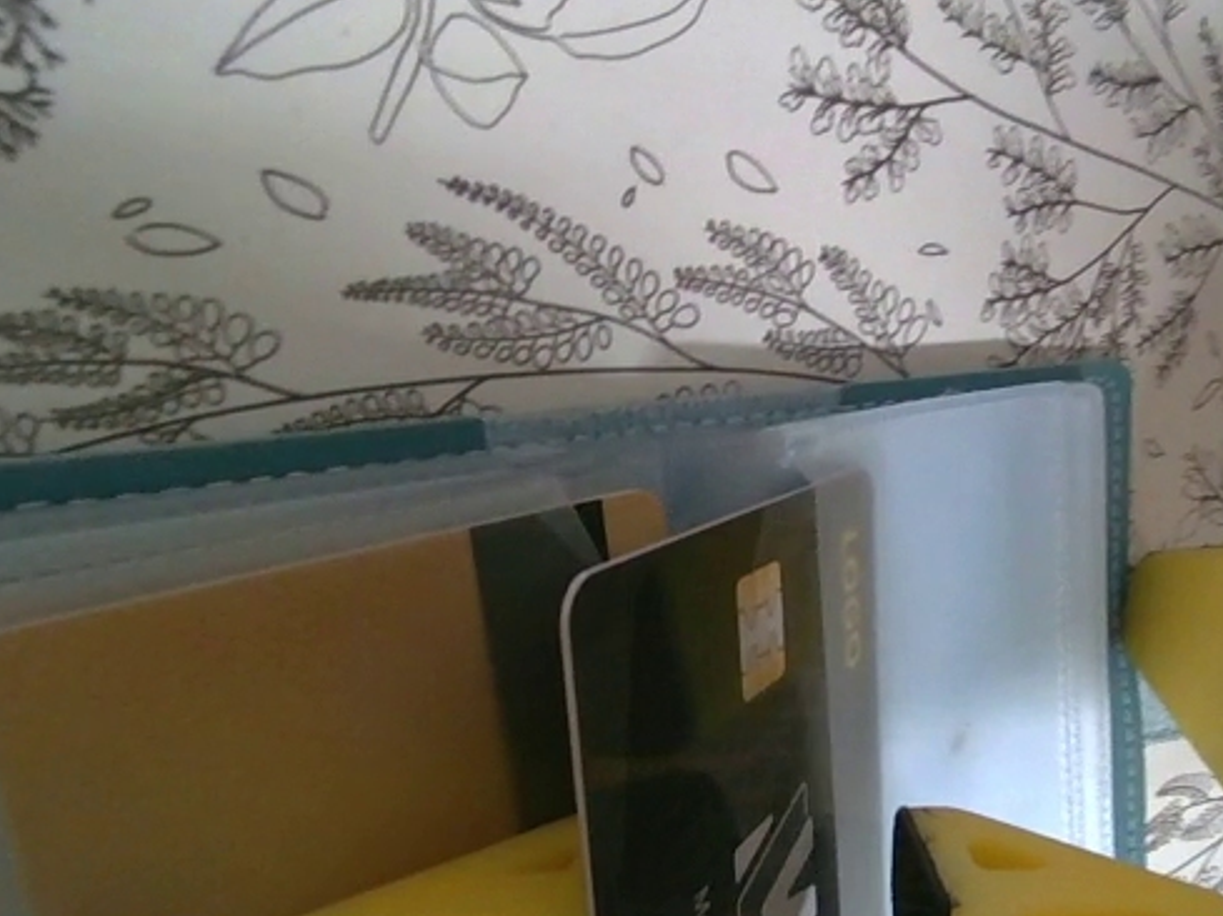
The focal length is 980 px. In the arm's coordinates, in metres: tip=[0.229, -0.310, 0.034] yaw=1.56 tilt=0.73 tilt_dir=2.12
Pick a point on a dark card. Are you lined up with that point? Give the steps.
Dark card: at (701, 819)
Going straight down, the gripper lands at: (777, 851)
Offset right in the image ≈ -0.013 m
Offset up in the image ≈ 0.010 m
Image right, in the arm's axes = (cos(yaw), sin(yaw)) = (cos(1.56), sin(1.56)) = (0.011, 1.000)
Image up, in the arm's axes = (-sin(yaw), cos(yaw)) = (-1.000, 0.011)
Move = offset right × image right + offset up × image up = -0.013 × (0.011, 1.000) + 0.010 × (-1.000, 0.011) = (-0.010, -0.013) m
Target = tip + move = (0.229, -0.310) + (-0.010, -0.013) = (0.219, -0.323) m
Length of the move = √((-0.010)² + (-0.013)²) = 0.016 m
Lined up (within 0.02 m)? 0.016 < 0.02, so yes
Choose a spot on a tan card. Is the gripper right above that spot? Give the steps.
Tan card: at (228, 769)
Going straight down, the gripper lands at: (777, 851)
Offset right in the image ≈ -0.044 m
Offset up in the image ≈ 0.016 m
Image right, in the arm's axes = (cos(yaw), sin(yaw)) = (cos(1.56), sin(1.56)) = (0.011, 1.000)
Image up, in the arm's axes = (-sin(yaw), cos(yaw)) = (-1.000, 0.011)
Move = offset right × image right + offset up × image up = -0.044 × (0.011, 1.000) + 0.016 × (-1.000, 0.011) = (-0.016, -0.044) m
Target = tip + move = (0.229, -0.310) + (-0.016, -0.044) = (0.213, -0.354) m
Length of the move = √((-0.016)² + (-0.044)²) = 0.047 m
Lined up (within 0.02 m)? 0.047 ≥ 0.02, so no
